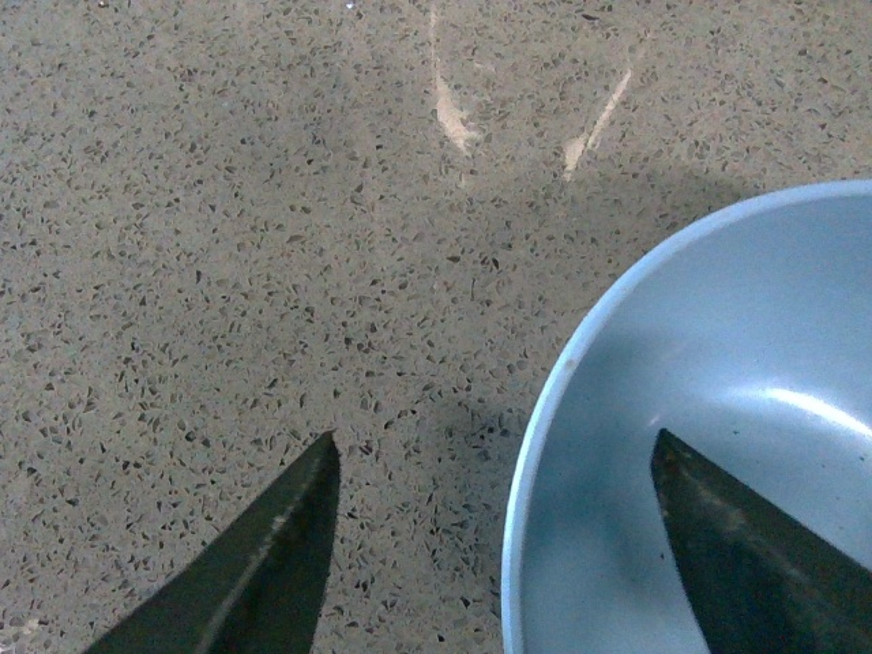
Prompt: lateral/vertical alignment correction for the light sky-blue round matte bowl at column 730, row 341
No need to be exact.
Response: right: 61 mm; up: 4 mm

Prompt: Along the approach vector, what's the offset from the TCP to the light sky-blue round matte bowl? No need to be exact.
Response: 32 mm

